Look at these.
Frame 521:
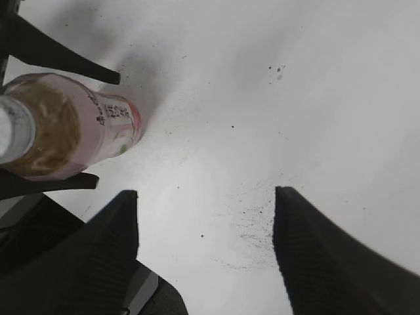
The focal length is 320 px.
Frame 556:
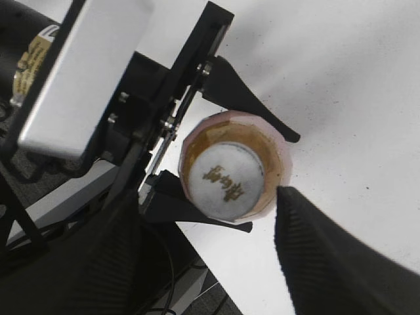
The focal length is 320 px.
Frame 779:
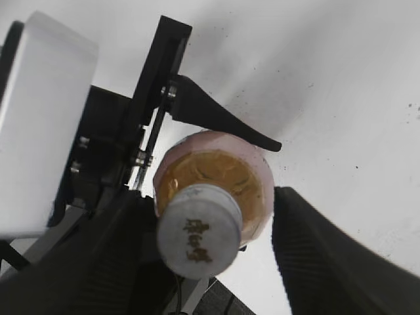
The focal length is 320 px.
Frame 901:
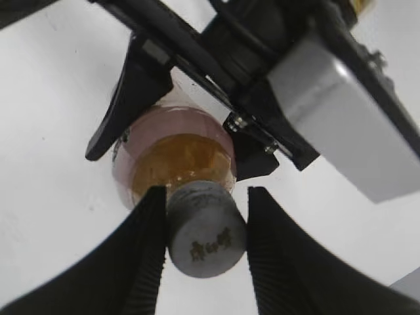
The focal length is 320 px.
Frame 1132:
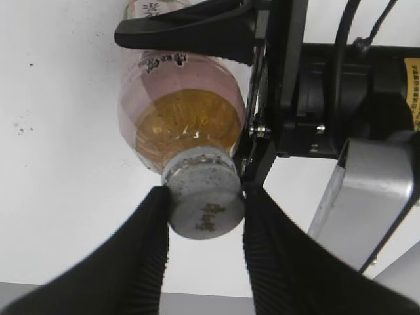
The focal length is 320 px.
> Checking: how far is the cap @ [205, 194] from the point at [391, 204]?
6.8 cm
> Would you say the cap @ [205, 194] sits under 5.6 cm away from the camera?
No
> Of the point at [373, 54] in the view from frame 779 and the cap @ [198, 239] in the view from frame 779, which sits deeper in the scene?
The point at [373, 54] in the view from frame 779
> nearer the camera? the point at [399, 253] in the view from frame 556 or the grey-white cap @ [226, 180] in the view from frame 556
The grey-white cap @ [226, 180] in the view from frame 556
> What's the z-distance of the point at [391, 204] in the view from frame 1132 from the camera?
11.8 cm
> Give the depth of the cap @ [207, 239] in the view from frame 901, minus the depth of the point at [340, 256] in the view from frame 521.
3.7 cm
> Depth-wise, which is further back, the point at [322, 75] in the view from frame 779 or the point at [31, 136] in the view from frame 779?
The point at [322, 75] in the view from frame 779
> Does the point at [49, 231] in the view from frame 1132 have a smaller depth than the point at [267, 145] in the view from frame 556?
No
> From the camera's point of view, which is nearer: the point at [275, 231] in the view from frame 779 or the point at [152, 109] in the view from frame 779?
The point at [275, 231] in the view from frame 779
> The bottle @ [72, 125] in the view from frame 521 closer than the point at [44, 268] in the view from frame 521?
No
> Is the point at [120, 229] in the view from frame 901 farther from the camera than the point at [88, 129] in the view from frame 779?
No
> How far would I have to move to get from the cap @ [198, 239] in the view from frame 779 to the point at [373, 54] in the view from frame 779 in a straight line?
26.3 cm
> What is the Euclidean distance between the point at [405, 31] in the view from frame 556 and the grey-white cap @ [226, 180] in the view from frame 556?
27.3 cm
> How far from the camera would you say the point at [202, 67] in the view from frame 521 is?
33.8 cm
